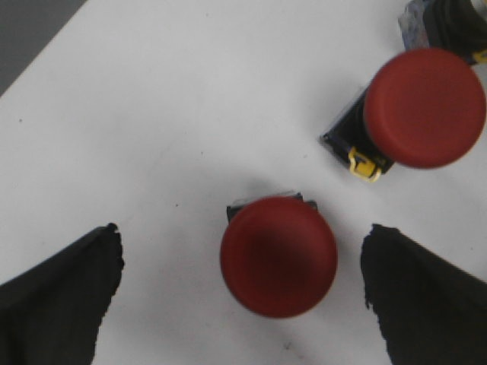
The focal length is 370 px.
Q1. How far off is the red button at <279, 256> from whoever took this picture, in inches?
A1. 4.8 in

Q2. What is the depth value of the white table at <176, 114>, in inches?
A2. 7.8 in

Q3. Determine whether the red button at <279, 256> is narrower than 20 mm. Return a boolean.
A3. false

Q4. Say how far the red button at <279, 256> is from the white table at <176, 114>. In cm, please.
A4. 10.7 cm

